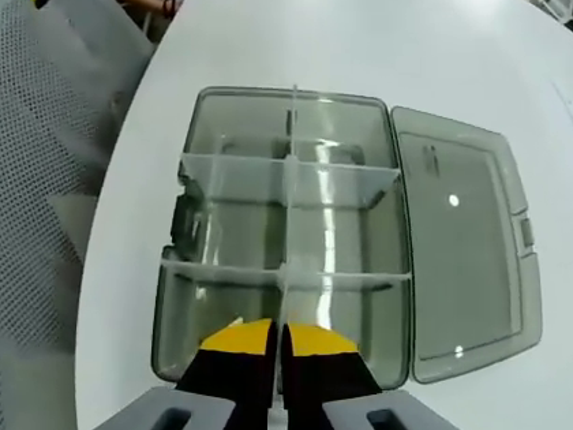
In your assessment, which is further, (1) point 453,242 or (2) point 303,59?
(2) point 303,59

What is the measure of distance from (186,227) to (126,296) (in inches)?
2.77

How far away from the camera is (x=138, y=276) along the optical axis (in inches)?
6.40

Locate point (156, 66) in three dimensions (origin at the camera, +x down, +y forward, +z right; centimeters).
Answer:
(-13.9, 22.7, -12.3)

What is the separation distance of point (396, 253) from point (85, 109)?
0.251 m

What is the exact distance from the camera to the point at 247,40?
9.53 inches

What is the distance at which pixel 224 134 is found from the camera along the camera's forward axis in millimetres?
187

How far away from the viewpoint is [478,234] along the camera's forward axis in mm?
159

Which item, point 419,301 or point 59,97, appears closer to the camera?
point 419,301

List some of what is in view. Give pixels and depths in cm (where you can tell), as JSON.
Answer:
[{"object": "clear divider", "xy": [289, 165]}, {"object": "plastic box", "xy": [456, 270], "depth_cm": 14.9}]

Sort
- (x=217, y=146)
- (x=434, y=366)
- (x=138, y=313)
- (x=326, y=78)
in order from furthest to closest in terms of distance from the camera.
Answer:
(x=326, y=78), (x=217, y=146), (x=138, y=313), (x=434, y=366)

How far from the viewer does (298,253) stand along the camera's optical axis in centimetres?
17.3

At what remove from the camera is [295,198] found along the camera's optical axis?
0.582 feet

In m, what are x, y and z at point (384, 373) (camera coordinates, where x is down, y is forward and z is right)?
(0.075, 0.116, 0.046)

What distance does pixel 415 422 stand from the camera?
4.8cm

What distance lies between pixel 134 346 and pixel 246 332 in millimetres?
100

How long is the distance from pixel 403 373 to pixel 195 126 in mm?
165

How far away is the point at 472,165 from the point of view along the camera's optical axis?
0.573ft
